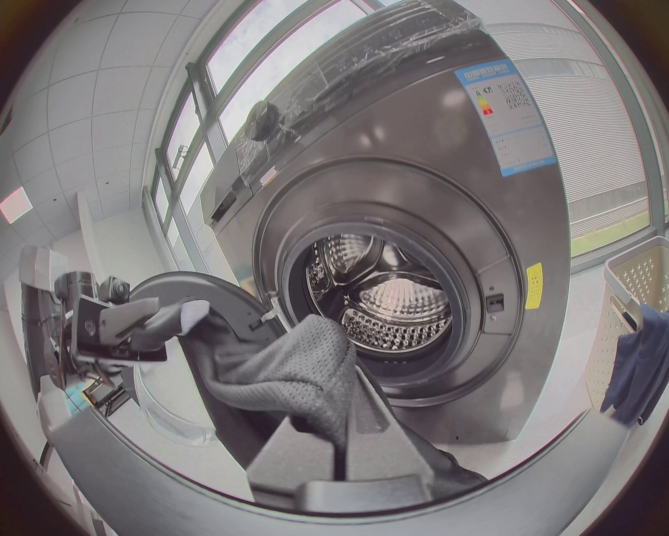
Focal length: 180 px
farther from camera: point (401, 118) or point (371, 362)?
point (371, 362)
farther from camera: point (229, 137) or point (446, 401)?
point (229, 137)
distance from camera to point (362, 353)?
39.8 cm
Depth estimate for point (215, 229), please.
38.4 cm
How far away does point (243, 250) sit from the point where this was shot?
35.7 cm
What distance is there between point (362, 353) and point (371, 362)?
3.2 cm
